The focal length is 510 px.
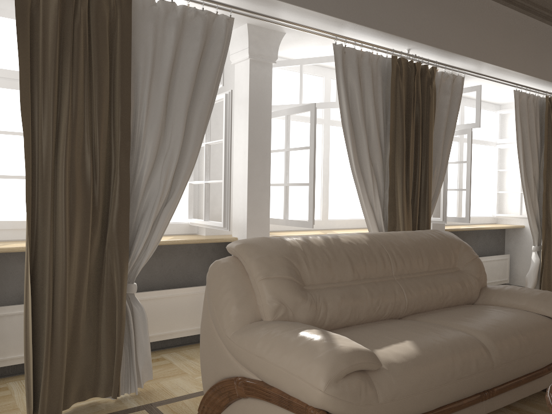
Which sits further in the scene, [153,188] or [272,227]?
[272,227]

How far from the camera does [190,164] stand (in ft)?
9.72

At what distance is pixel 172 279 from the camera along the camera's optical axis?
12.2 feet

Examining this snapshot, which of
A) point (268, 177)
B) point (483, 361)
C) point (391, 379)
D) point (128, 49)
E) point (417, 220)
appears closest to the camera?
point (391, 379)

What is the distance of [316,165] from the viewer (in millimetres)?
4715

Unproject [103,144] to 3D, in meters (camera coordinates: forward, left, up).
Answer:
(2.61, 0.88, 0.32)

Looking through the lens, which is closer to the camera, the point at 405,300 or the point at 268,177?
the point at 405,300

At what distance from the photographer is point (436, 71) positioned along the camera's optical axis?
4176 millimetres

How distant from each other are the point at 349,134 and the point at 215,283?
5.62 ft

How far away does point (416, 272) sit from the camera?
2.99 meters

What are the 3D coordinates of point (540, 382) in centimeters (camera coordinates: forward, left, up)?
(274, -143, -95)

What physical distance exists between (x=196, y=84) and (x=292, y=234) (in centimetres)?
156

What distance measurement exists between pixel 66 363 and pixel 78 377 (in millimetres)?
127

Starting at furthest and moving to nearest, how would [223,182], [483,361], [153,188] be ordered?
[223,182] → [153,188] → [483,361]

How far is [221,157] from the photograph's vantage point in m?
3.91

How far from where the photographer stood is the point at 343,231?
4607 mm

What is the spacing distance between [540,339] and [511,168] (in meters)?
4.09

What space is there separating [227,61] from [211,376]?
2.43 meters

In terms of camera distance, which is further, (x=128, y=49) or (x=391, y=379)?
(x=128, y=49)

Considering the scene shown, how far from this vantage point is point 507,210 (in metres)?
6.29

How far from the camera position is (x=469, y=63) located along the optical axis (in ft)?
14.5

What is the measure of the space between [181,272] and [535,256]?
3.82 m

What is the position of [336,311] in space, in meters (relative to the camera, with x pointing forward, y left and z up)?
(2.49, -0.30, -0.51)
